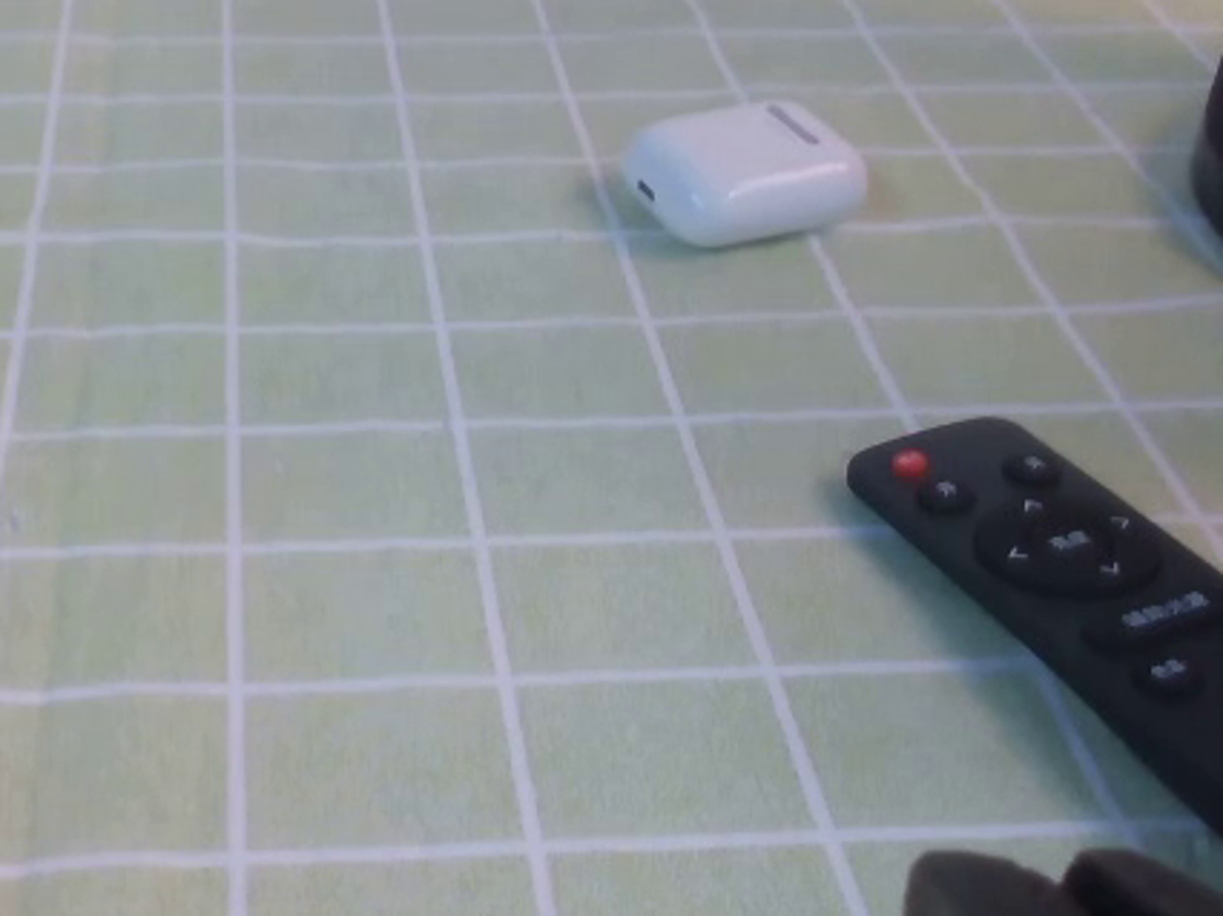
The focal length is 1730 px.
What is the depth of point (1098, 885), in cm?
10.5
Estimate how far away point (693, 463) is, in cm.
35.9
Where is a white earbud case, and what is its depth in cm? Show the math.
Position in the image: (744, 167)
Endpoints: (636, 194), (856, 152)
Size in the image = sqrt((856 - 636)^2 + (194 - 152)^2) = 224 px
Physical size ≈ 5.3 cm
Depth = focal length * physical size / size in the image = 1730 * 5.3 / 224 = 40.9 cm
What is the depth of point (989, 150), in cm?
46.6
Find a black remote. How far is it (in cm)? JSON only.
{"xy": [1118, 624], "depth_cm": 29.8}
